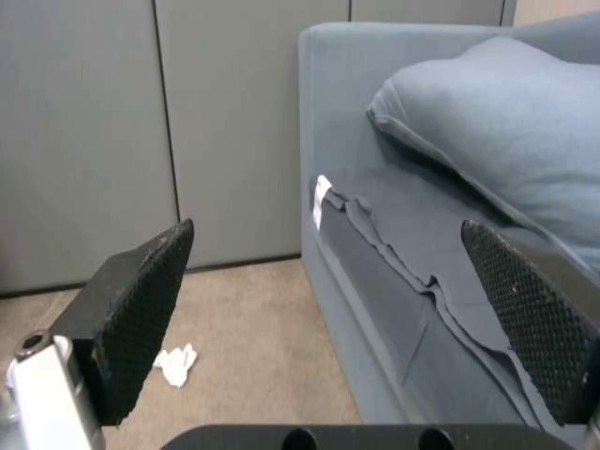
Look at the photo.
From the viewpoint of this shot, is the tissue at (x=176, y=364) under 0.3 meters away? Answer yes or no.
no
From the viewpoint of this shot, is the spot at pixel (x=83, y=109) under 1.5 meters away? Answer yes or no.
yes
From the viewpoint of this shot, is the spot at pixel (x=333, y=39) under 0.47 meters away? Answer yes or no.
no
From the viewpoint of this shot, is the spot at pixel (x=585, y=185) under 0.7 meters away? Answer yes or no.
yes
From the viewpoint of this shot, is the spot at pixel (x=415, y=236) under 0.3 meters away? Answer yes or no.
no
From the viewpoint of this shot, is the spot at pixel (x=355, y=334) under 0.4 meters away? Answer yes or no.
no
